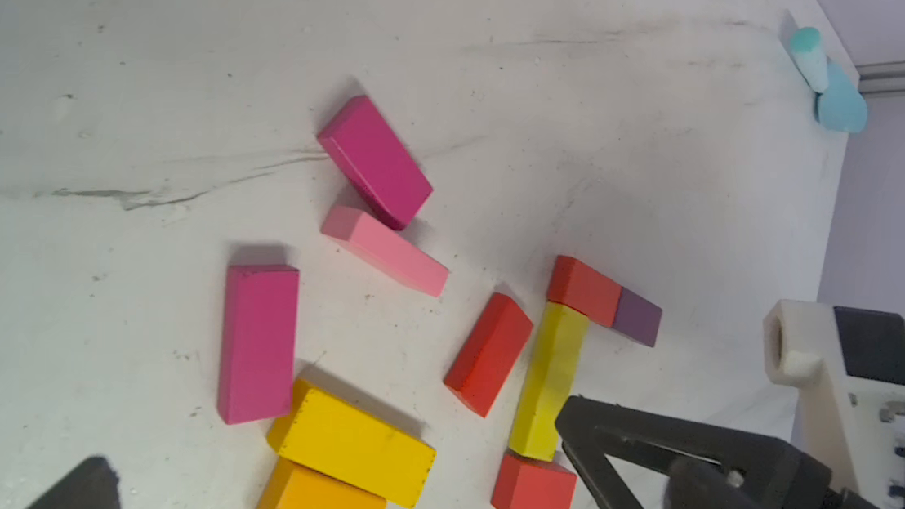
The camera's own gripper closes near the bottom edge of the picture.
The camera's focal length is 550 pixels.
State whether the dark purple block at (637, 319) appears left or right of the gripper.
right

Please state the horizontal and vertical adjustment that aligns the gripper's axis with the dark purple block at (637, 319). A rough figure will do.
18 cm right; 18 cm down

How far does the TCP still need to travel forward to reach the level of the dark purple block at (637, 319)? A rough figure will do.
25 cm

